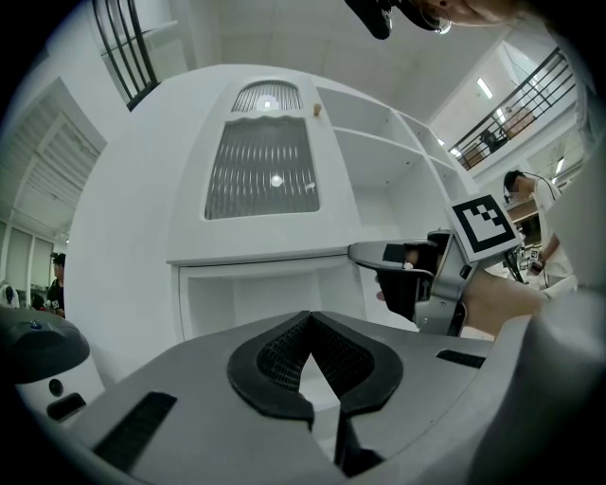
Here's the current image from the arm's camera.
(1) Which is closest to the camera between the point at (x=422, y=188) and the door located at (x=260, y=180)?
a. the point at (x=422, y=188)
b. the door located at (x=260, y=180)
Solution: b
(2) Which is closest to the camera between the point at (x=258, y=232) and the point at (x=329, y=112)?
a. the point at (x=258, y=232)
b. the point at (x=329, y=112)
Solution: a
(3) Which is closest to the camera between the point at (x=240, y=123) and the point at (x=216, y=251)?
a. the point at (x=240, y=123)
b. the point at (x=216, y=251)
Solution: b
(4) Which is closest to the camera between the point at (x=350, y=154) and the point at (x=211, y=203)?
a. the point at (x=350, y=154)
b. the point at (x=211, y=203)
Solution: b
